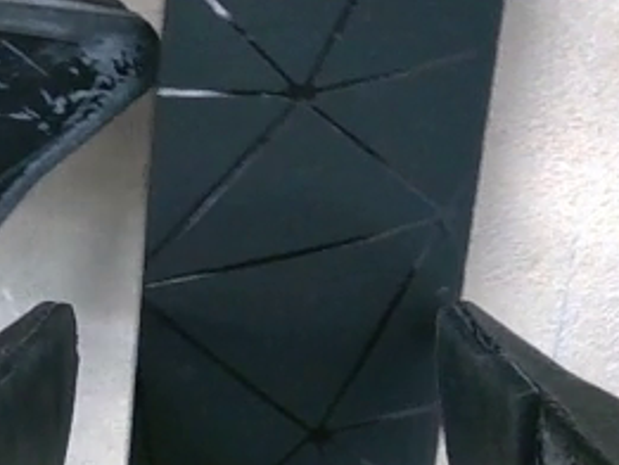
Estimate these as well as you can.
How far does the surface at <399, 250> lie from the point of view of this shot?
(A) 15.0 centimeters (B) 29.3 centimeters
(A) 15.0 centimeters
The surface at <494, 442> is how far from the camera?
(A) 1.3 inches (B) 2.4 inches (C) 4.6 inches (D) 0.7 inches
(C) 4.6 inches
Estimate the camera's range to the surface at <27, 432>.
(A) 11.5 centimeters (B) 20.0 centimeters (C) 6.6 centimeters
(A) 11.5 centimeters
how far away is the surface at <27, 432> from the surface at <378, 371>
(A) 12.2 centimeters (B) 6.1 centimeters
(B) 6.1 centimeters
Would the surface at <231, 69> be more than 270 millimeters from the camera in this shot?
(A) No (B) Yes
(A) No
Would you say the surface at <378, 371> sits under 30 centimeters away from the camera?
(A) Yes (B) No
(A) Yes
